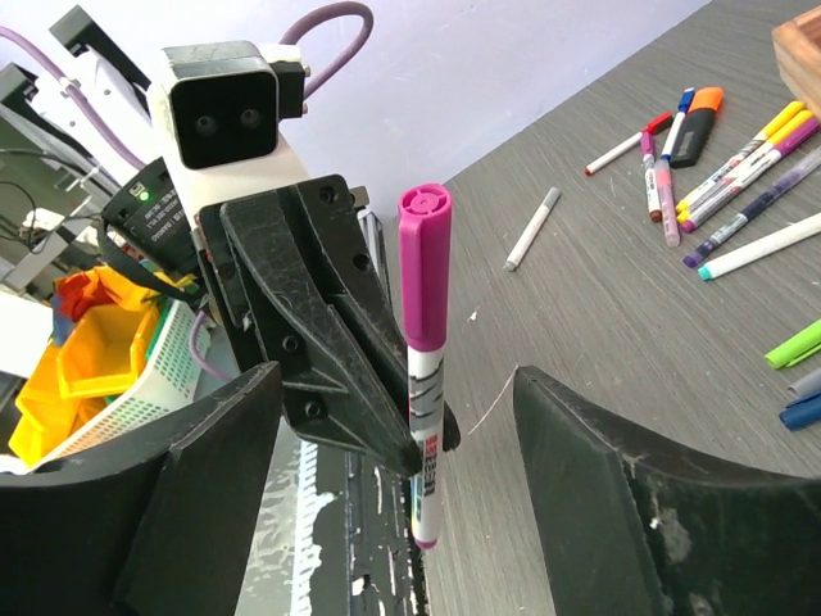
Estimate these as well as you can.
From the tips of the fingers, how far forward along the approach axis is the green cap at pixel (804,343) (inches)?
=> 4
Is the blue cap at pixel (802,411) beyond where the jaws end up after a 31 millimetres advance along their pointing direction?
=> Yes
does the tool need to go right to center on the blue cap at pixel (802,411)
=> Yes
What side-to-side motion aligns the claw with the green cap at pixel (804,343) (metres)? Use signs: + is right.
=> 0.26
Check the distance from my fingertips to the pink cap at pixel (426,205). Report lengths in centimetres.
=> 6
